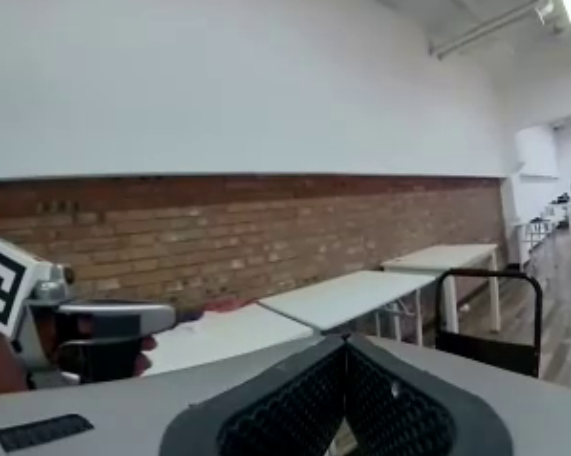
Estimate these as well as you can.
[INFO] estimated 3D distance, pixel (306,168) to pixel (86,334) (m): 1.48
[INFO] pixel (102,308) distance from lens (m): 0.23
[INFO] depth at pixel (188,69) (m): 1.28
[INFO] pixel (214,266) camera depth (m): 1.48
[INFO] estimated depth of pixel (199,37) (m): 1.30
[INFO] pixel (306,168) distance from viewpoint (m): 1.61
